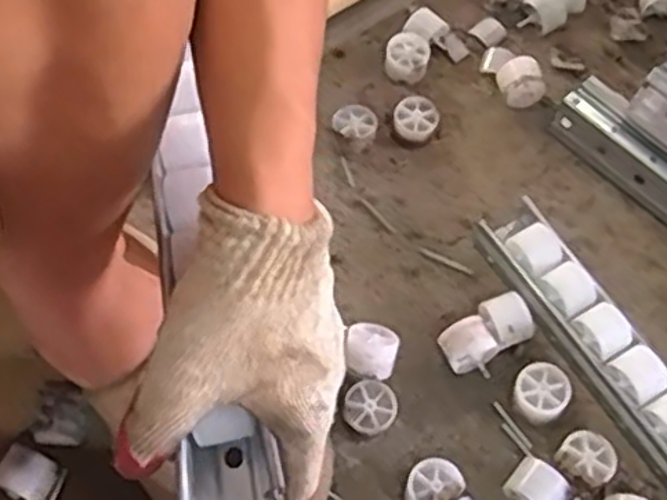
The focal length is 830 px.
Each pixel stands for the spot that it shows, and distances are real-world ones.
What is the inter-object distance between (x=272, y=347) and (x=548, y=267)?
0.922 feet

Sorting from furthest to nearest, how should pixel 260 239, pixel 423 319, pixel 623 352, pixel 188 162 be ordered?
pixel 423 319 → pixel 623 352 → pixel 188 162 → pixel 260 239

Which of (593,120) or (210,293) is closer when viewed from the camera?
(210,293)

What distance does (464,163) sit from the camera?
25.78 inches

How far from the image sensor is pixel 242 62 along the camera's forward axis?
0.341 meters

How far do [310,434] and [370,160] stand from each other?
328mm

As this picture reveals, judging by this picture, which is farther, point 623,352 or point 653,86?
point 653,86

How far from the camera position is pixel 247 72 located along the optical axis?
0.338 meters

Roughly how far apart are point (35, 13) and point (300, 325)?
155 mm

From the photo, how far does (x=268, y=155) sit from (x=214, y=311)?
0.214 ft

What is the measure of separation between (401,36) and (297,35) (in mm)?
363

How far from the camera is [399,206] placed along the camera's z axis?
24.90 inches

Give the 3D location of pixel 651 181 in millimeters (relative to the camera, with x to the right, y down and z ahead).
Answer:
(236, -51, 611)

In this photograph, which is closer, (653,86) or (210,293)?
(210,293)

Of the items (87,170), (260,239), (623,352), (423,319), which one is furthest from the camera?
(423,319)

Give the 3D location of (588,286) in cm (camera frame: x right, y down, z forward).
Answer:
(17.3, 2.5, 55.8)

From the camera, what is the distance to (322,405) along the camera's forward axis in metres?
0.365

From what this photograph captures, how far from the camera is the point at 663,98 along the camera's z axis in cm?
59.4

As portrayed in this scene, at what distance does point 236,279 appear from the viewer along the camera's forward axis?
1.089 ft

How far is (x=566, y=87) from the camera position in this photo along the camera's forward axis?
689mm

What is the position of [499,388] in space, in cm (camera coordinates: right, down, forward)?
(11.2, 9.4, 55.9)

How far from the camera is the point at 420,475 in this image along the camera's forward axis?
1.683 ft

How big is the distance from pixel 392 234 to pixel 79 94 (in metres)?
0.340
